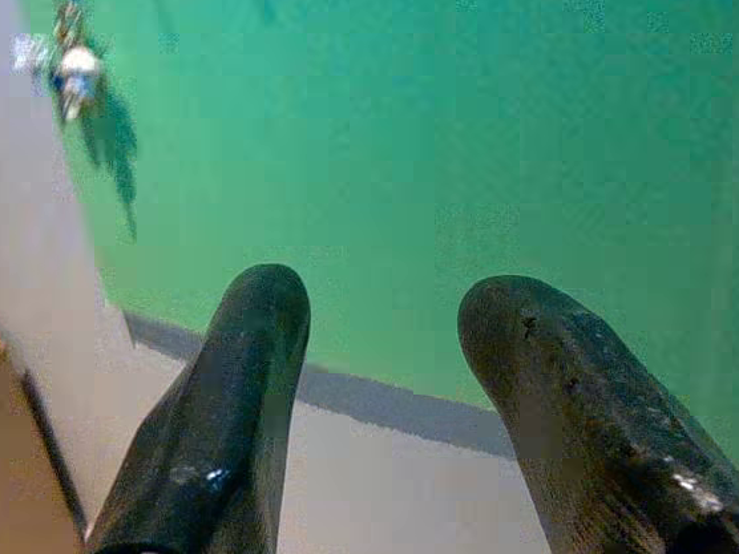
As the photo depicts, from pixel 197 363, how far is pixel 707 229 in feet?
0.71

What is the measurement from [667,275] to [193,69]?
0.30 metres

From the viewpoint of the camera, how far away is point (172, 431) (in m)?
0.06

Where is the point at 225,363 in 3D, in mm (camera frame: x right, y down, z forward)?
(-18, 11, 66)

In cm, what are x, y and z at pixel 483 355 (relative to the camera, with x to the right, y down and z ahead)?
(2.0, 1.4, 9.6)

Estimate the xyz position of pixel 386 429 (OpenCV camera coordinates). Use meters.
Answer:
(0.012, 0.107, 0.379)

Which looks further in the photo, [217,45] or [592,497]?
[217,45]

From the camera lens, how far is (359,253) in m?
0.32

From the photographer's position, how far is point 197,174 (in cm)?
38.6

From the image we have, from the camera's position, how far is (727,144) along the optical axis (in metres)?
0.20

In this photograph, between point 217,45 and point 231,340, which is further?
point 217,45

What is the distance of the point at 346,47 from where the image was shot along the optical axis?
276 mm

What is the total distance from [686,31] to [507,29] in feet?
0.22

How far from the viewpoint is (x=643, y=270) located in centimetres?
23.3

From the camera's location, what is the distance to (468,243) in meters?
0.28

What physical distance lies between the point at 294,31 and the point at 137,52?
6.08 inches

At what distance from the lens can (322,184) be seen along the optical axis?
1.044ft

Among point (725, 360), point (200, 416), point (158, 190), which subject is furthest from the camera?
point (158, 190)

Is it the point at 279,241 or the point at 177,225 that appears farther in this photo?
the point at 177,225

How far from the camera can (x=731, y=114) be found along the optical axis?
0.646 ft

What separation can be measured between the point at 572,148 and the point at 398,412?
0.20 meters

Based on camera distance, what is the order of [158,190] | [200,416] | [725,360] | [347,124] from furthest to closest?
[158,190], [347,124], [725,360], [200,416]

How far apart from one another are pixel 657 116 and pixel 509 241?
8.3 centimetres
